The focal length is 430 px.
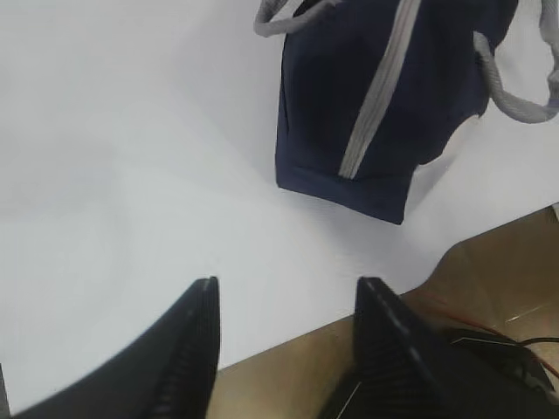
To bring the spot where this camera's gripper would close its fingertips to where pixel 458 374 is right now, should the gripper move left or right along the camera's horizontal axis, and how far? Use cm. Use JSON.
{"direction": "right", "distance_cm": 2.7}

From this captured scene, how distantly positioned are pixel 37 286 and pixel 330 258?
303 mm

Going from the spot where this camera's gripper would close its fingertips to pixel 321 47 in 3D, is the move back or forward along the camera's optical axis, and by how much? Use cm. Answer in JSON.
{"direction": "forward", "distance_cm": 16.1}

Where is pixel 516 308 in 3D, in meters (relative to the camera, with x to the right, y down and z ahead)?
(0.665, 0.318, 1.216)

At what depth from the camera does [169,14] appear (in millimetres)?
537

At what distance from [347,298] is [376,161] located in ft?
0.548

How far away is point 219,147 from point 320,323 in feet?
0.725

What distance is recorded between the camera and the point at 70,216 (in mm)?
465

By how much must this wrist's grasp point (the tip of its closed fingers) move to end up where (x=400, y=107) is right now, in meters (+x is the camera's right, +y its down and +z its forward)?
(0.081, -0.096, 0.178)

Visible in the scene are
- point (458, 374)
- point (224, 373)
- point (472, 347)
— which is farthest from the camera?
point (472, 347)

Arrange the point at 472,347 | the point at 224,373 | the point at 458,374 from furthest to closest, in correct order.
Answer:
the point at 472,347 → the point at 224,373 → the point at 458,374

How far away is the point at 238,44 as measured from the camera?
0.526 metres

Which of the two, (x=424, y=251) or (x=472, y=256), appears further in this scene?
(x=472, y=256)

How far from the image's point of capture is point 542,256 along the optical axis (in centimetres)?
125.8

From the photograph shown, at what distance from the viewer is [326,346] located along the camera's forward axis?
3.791ft

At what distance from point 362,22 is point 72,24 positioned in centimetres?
41.5

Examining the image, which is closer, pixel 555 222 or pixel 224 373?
pixel 224 373

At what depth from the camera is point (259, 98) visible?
0.506 metres

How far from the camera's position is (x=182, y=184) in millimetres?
475

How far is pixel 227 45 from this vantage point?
20.68 inches

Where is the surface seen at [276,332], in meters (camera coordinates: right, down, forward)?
(-0.003, 0.137, 0.432)

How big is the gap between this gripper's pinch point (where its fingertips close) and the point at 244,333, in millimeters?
331

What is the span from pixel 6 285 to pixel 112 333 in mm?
122

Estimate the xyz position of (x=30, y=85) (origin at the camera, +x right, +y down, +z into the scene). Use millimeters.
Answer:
(-292, -128, 508)

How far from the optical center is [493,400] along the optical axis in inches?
2.55

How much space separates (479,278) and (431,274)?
0.903 metres
